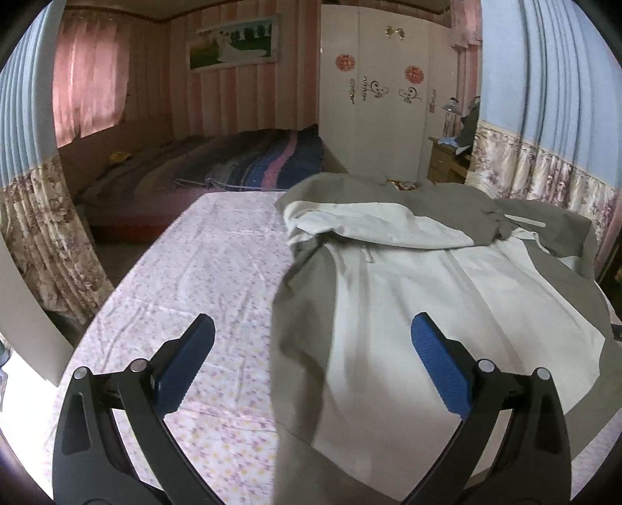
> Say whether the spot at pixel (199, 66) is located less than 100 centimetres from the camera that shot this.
Nope.
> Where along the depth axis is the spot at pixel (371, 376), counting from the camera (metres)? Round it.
Approx. 0.18 metres.
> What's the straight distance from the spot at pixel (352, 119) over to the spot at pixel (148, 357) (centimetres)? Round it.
Approx. 262 centimetres.
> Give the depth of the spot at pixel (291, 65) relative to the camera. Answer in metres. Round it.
Approx. 2.35 metres.
